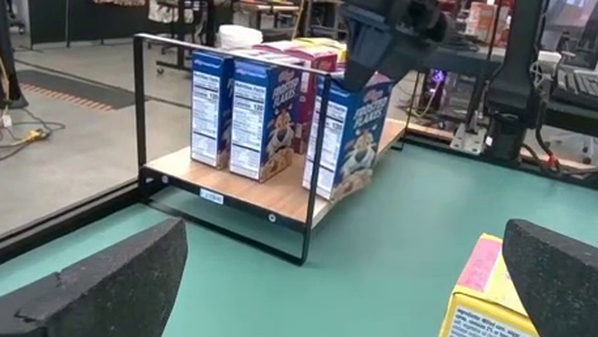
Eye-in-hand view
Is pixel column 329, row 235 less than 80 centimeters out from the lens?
yep
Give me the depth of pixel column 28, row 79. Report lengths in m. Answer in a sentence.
The camera sees pixel column 28, row 79 at a depth of 3.696 meters.
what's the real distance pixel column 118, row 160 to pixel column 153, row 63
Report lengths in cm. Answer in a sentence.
Pixel column 118, row 160 and pixel column 153, row 63 are 236.3 centimeters apart.
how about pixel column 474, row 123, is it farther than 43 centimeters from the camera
yep
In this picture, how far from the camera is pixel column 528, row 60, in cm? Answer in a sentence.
From the viewpoint of this photo, pixel column 528, row 60 is 60.1 centimeters away.
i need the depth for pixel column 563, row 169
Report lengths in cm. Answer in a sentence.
From the viewpoint of this photo, pixel column 563, row 169 is 68.8 centimeters away.
